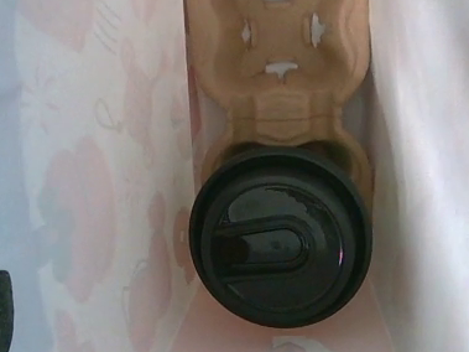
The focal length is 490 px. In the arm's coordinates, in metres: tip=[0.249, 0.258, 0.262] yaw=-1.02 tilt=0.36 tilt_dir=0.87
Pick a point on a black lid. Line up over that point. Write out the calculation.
Black lid: pixel (281, 223)
Going straight down, the gripper lands at: (269, 164)
Error right in the picture ≈ 0.006 m
Error up in the picture ≈ -0.027 m
Picture right, in the arm's axes = (cos(yaw), sin(yaw)) = (cos(-1.02), sin(-1.02)) = (0.523, -0.852)
Picture up, in the arm's axes = (-sin(yaw), cos(yaw)) = (0.852, 0.523)
Move = error right × picture right + error up × picture up = 0.006 × (0.523, -0.852) + (-0.027) × (0.852, 0.523) = (-0.020, -0.019) m
New position = tip + move = (0.249, 0.258) + (-0.020, -0.019) = (0.229, 0.239) m
Distance to move = √((-0.020)² + (-0.019)²) = 0.028 m
Lined up to begin with (within 0.02 m)? 0.028 ≥ 0.02, so no
